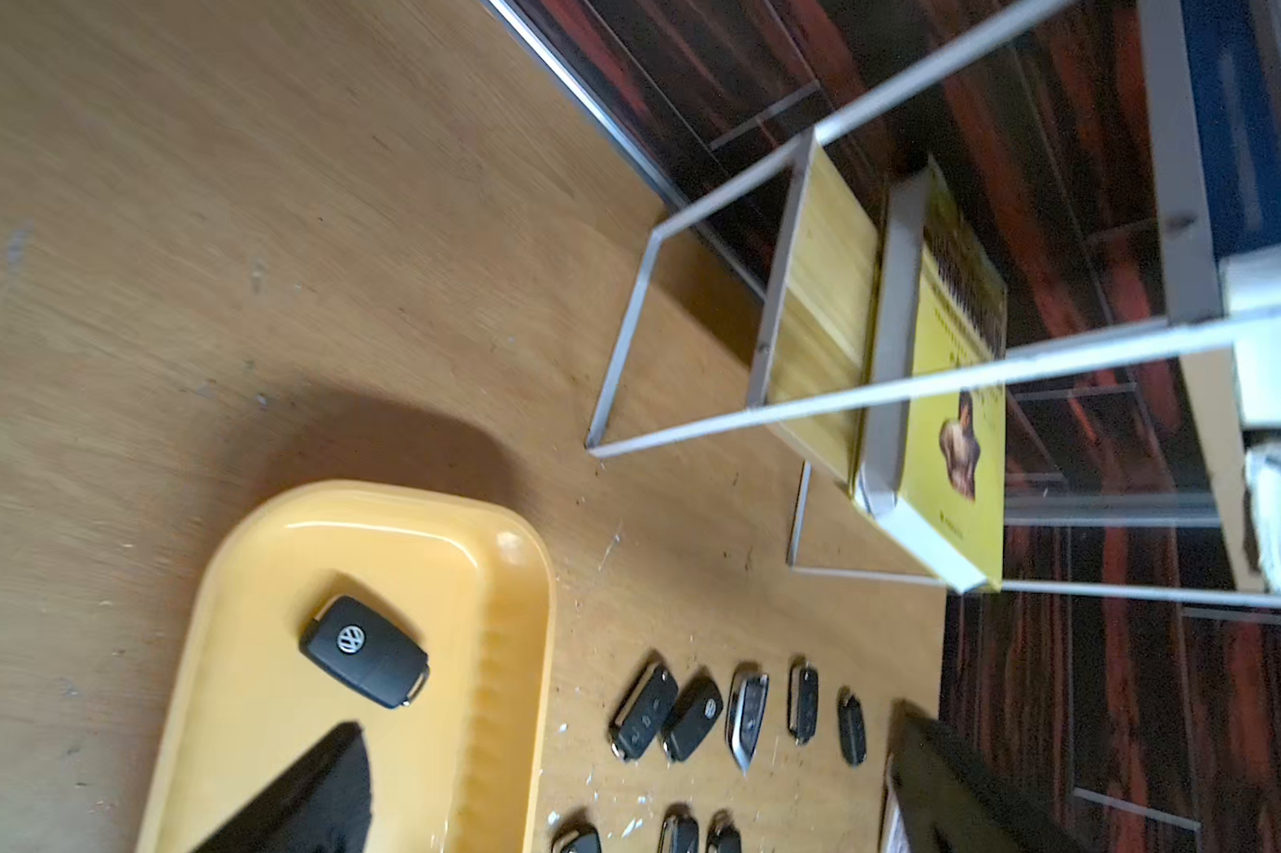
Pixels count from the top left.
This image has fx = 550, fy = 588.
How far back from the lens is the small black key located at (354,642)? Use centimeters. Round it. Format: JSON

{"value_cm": 29}

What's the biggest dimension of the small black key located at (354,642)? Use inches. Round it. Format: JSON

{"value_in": 3}

